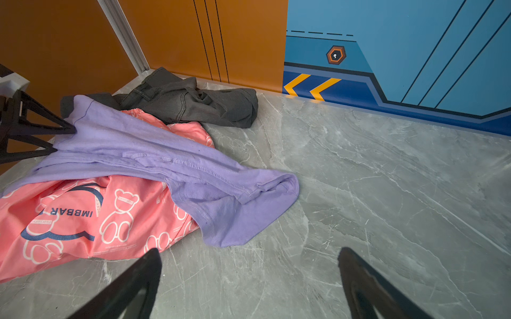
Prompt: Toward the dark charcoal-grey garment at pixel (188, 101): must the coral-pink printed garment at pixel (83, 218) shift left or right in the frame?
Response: Right

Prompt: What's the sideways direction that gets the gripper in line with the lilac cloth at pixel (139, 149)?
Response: Left

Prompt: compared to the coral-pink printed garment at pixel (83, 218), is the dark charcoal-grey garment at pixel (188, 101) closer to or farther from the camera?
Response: Farther

